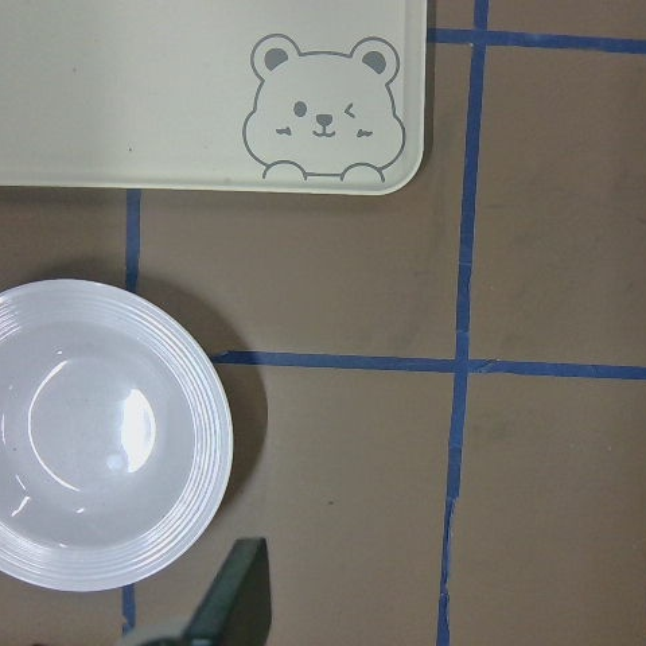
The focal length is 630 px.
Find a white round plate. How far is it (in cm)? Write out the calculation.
Pixel: (90, 439)
Endpoints: (104, 284), (104, 588)
Size in pixels = 588 - 284 = 304 px
Actual size ≈ 22.3 cm
Distance = focal length · actual size / size in pixels = 630 · 22.3 / 304 = 46.2 cm
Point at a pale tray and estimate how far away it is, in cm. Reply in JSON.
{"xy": [139, 109], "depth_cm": 44.5}
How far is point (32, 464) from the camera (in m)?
0.46
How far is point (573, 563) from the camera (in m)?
0.49
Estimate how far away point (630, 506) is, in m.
0.49
